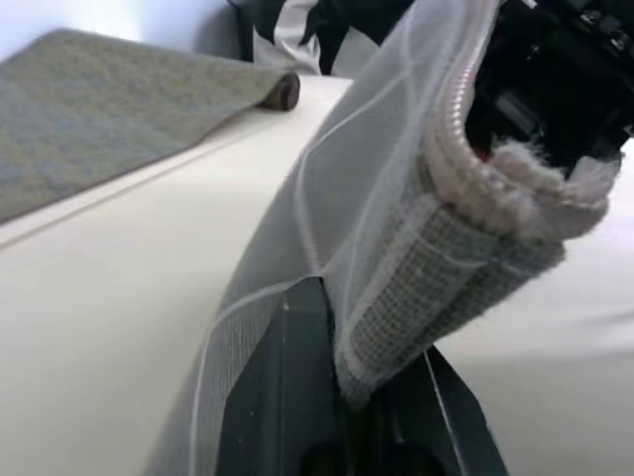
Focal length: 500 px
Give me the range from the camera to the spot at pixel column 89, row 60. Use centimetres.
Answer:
50 cm.
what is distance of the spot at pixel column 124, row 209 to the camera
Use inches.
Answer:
11 in.
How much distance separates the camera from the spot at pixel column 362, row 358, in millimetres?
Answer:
62 mm.
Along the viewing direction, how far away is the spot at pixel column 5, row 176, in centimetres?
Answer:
31 cm.
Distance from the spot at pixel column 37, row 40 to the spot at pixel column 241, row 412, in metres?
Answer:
0.61 m.
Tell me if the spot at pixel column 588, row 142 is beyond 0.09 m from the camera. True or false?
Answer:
True.
